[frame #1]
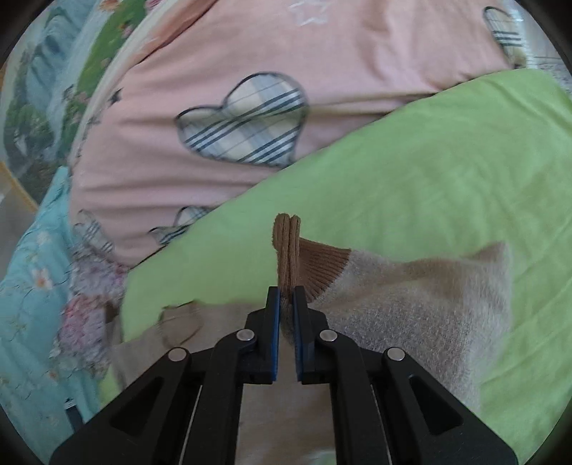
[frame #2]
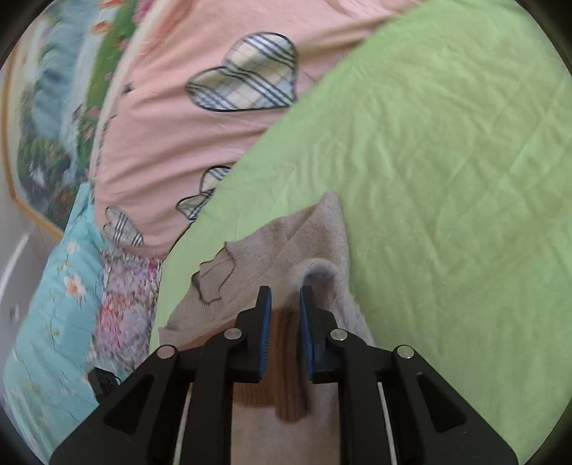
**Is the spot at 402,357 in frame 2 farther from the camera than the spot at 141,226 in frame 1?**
No.

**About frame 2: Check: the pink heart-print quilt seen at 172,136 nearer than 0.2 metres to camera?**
No.

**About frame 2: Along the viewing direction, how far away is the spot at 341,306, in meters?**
0.135 metres.

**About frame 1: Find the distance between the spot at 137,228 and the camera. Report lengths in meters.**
0.478 metres.

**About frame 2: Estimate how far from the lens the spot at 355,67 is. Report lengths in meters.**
0.255 metres.

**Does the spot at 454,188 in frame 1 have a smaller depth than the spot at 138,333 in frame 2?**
Yes.

